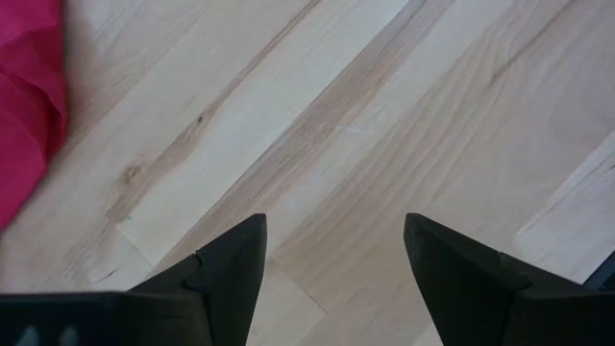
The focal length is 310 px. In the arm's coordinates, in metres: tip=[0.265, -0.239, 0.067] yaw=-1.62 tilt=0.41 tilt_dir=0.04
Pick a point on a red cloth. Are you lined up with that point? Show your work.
Red cloth: pixel (33, 87)
Spot straight below the gripper: (332, 215)
Error right in the picture ≈ -0.175 m
Error up in the picture ≈ 0.074 m
Picture right, in the arm's axes = (cos(yaw), sin(yaw)) = (cos(-1.62), sin(-1.62)) = (-0.049, -0.999)
Picture up, in the arm's axes = (-sin(yaw), cos(yaw)) = (0.999, -0.049)
Move = error right × picture right + error up × picture up = -0.175 × (-0.049, -0.999) + 0.074 × (0.999, -0.049) = (0.083, 0.171) m
Goal = tip + move = (0.265, -0.239) + (0.083, 0.171) = (0.348, -0.068) m
Length of the move = √(0.083² + 0.171²) = 0.190 m
Lined up (within 0.02 m)? 0.190 ≥ 0.02, so no
